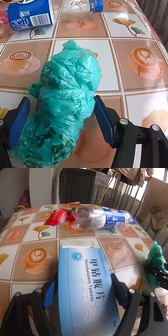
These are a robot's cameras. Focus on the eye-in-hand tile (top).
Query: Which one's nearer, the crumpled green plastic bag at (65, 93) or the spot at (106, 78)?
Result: The crumpled green plastic bag at (65, 93).
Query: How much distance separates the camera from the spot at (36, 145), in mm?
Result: 75 mm.
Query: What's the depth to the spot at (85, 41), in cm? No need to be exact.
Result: 18 cm.
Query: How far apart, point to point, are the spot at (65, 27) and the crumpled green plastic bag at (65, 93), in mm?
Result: 161 mm.
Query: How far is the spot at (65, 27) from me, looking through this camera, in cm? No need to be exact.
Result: 20 cm.
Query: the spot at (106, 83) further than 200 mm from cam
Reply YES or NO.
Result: NO.
